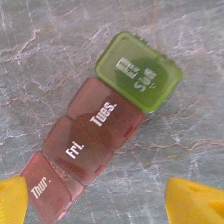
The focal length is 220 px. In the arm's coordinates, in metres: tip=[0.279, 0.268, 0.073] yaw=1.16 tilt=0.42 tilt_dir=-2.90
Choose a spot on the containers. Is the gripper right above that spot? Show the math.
Containers: pixel (99, 130)
Going straight down, the gripper lands at: (112, 159)
Gap right in the image ≈ -0.008 m
Gap up in the image ≈ 0.017 m
Image right, in the arm's axes = (cos(yaw), sin(yaw)) = (cos(1.16), sin(1.16)) = (0.399, 0.917)
Image up, in the arm's axes = (-sin(yaw), cos(yaw)) = (-0.917, 0.399)
Move = gap right * image right + gap up * image up = -0.008 * (0.399, 0.917) + 0.017 * (-0.917, 0.399) = (-0.019, -0.001) m
New position = tip + move = (0.279, 0.268) + (-0.019, -0.001) = (0.260, 0.267) m
Length of the move = sqrt((-0.019)^2 + (-0.001)^2) = 0.019 m
Lined up (within 0.02 m)? 0.019 < 0.02, so yes
